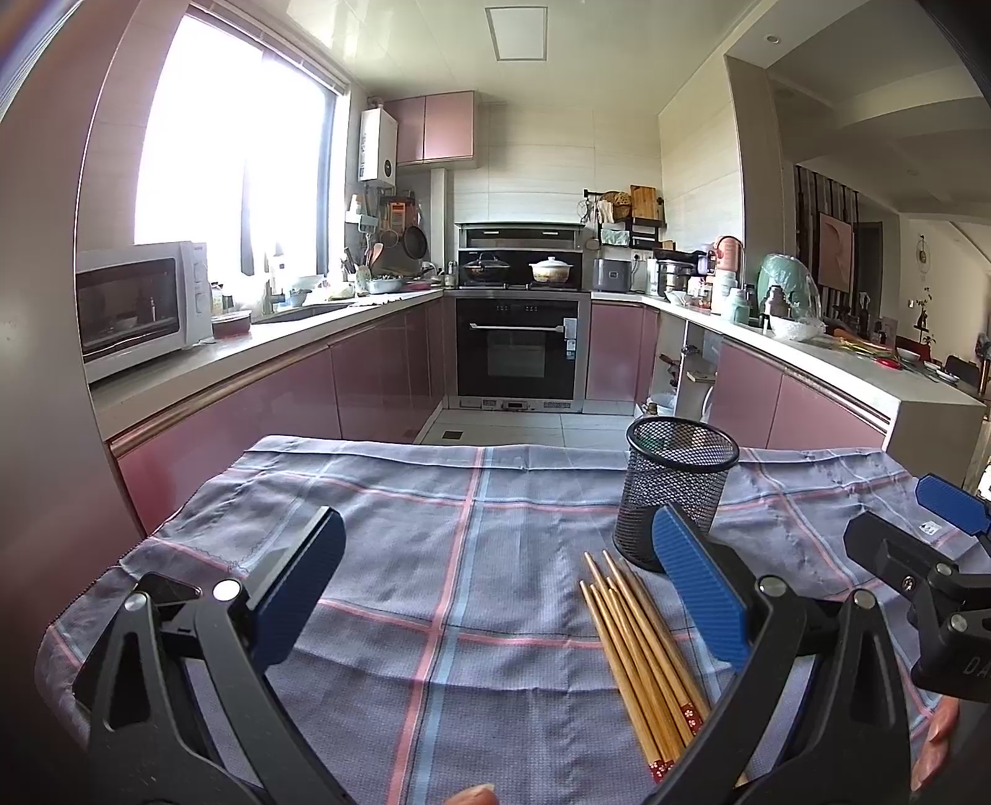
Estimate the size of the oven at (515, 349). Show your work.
Physical span ≈ 85.0 cm
Opposite edges: (456, 349), (587, 351)
Span in the image = √((587 - 456)² + (351 - 349)²) = 131 px
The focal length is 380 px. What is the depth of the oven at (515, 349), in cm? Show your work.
Depth = focal length × physical span / span in the image = 380 × 85.0 / 131 = 246.6 cm
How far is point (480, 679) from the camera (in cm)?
17.6
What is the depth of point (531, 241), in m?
2.652
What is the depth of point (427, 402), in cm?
219.9
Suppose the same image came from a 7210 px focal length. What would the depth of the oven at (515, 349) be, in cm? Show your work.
Depth = focal length × physical span / span in the image = 7210 × 85.0 / 131 = 4678.2 cm
